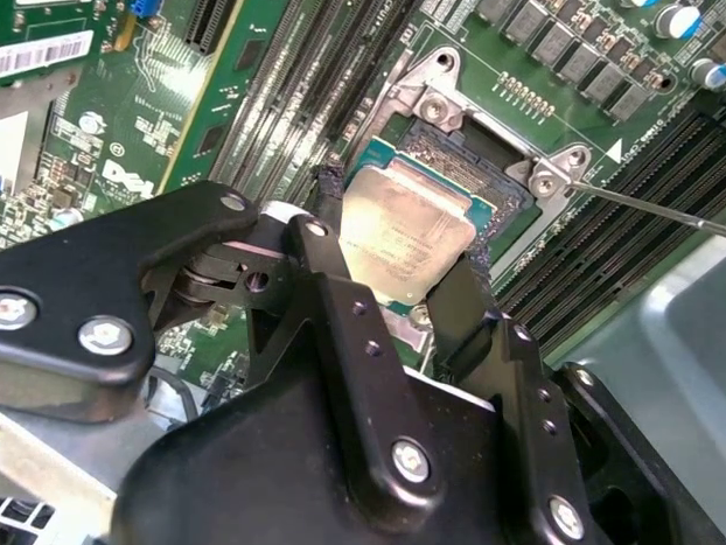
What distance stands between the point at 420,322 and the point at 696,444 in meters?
0.099

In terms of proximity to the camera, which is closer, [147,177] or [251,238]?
[251,238]

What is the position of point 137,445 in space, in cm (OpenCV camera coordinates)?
(-3.0, 2.3, 6.1)

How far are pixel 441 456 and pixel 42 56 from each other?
0.122 m

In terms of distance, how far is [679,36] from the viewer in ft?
0.424

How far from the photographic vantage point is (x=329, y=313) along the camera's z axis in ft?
0.264

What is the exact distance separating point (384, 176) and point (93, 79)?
106mm

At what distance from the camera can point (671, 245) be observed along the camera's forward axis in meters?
0.170

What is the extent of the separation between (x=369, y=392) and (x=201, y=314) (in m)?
0.049

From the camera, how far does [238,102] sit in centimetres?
14.9

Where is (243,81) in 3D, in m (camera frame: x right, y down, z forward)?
(-0.037, -0.059, 0.141)

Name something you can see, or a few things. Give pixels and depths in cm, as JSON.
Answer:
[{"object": "thin lever rod", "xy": [653, 210], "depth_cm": 12.3}, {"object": "cpu", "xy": [396, 225], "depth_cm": 14.3}]

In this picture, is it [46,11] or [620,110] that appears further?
[620,110]

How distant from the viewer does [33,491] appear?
0.060 m

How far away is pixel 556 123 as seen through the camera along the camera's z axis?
0.152 m

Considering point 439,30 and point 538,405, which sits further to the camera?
point 439,30

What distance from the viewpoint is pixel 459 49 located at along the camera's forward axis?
0.141 m

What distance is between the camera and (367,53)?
14.3cm
